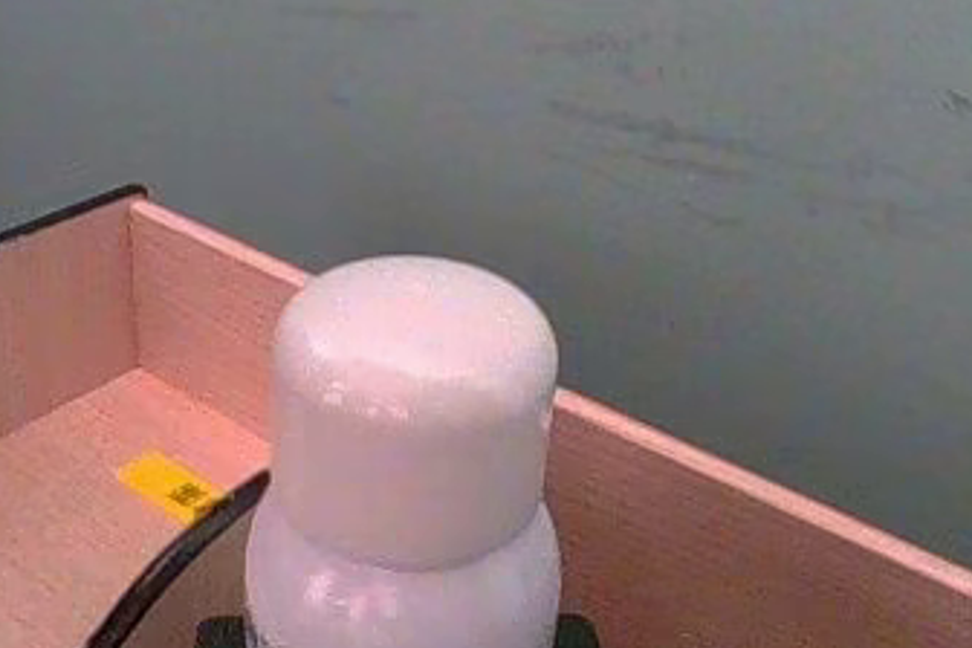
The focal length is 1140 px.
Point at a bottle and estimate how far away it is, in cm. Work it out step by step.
Location: (403, 571)
Opposite edges: (247, 578), (556, 578)
Apparent size = 556 - 247 = 309 px
Physical size ≈ 3.7 cm
Depth = focal length * physical size / apparent size = 1140 * 3.7 / 309 = 13.7 cm
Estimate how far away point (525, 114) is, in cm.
32.0
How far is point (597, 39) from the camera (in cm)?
29.8
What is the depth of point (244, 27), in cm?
37.4
